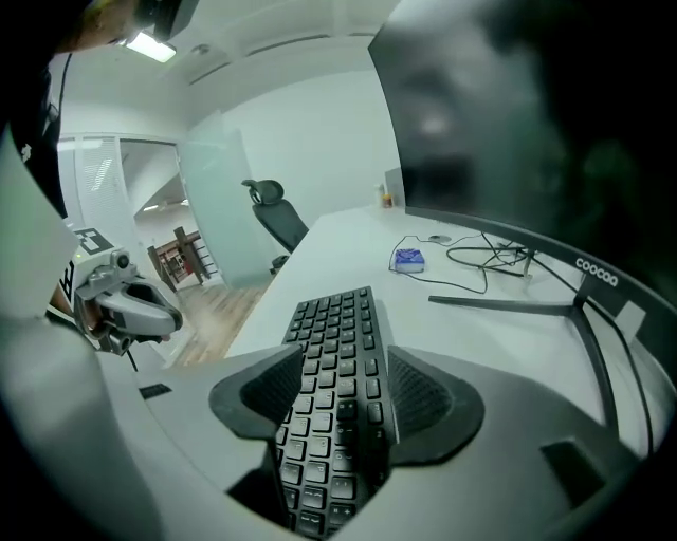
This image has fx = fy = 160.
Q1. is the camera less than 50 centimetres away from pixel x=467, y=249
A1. yes

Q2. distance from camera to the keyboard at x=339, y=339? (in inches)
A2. 6.7 inches

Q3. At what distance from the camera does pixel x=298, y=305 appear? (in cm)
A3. 25.2 centimetres

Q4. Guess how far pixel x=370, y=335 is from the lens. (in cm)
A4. 15.8 centimetres

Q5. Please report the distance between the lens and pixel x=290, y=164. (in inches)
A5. 68.8 inches

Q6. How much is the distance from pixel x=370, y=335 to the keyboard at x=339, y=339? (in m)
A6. 0.036 metres

